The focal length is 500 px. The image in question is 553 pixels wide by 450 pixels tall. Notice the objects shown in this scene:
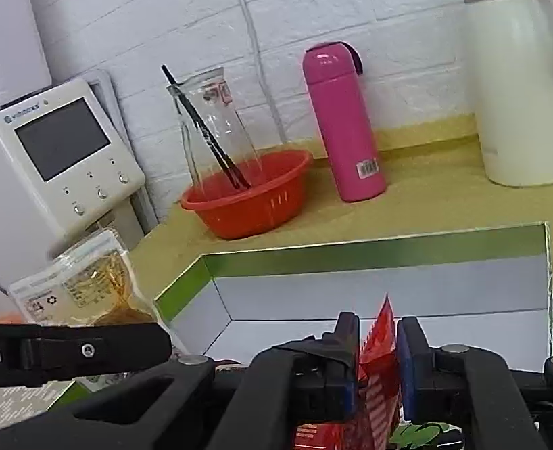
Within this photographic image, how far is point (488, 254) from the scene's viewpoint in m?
0.308

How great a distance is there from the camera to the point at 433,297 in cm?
34.2

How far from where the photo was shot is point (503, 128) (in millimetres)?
497

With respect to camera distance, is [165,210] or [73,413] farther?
[165,210]

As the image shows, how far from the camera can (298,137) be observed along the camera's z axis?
738 mm

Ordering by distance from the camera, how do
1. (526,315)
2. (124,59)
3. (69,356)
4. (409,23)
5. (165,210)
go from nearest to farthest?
(69,356)
(526,315)
(409,23)
(124,59)
(165,210)

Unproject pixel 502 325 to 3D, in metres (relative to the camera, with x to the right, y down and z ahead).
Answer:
(0.150, 0.070, 0.311)

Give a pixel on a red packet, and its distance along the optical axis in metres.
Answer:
(376,356), 0.138 metres

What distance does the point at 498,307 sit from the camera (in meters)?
0.322

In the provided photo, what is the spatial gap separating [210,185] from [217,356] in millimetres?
325

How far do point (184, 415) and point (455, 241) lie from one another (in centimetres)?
27.3

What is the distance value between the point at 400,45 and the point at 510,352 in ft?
1.497

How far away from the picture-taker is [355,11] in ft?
2.032

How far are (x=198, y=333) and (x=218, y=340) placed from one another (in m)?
0.023

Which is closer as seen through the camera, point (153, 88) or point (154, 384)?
point (154, 384)

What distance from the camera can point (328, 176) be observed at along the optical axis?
72.6 cm

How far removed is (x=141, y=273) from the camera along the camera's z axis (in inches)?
25.35

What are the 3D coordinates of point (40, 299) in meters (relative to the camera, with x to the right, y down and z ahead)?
(-0.111, 0.035, 0.215)
